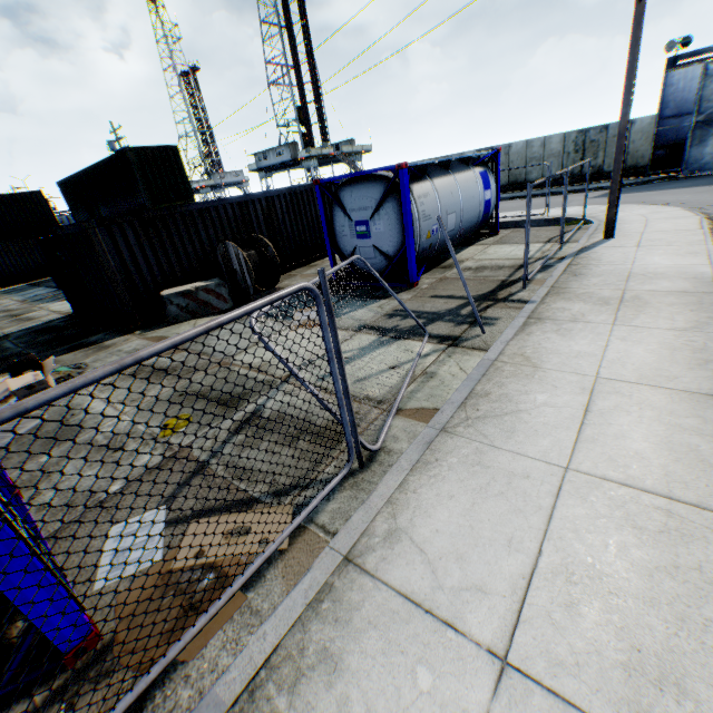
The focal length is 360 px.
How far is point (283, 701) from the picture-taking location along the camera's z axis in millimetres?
2248

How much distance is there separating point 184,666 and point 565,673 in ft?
8.23

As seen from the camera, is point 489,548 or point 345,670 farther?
point 489,548

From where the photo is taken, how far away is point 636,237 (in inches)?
412

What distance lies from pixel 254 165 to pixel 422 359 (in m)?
51.7

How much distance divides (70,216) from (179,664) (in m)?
79.3

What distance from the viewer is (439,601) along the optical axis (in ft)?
8.59

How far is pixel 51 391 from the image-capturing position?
170 cm

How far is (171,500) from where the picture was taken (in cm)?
398

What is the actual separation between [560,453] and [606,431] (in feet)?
2.12

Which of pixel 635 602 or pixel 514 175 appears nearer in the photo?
pixel 635 602

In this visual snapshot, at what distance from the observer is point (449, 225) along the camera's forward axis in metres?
10.8

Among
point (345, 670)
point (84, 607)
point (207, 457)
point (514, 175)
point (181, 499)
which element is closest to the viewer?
point (345, 670)

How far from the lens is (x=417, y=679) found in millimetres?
2238

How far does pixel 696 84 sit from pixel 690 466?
2835 centimetres

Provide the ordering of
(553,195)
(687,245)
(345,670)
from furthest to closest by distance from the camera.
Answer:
(553,195), (687,245), (345,670)

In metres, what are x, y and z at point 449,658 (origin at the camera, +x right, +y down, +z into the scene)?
(0.60, 1.95, 2.30)

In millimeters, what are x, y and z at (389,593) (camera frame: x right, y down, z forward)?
(251, 1808, 2723)

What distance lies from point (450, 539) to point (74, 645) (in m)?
2.96

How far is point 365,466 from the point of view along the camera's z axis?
396 centimetres

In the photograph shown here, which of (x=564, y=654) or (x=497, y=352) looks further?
(x=497, y=352)

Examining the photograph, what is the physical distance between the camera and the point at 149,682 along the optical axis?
232 centimetres

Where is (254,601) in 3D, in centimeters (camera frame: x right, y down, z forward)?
(-81, 195, 284)
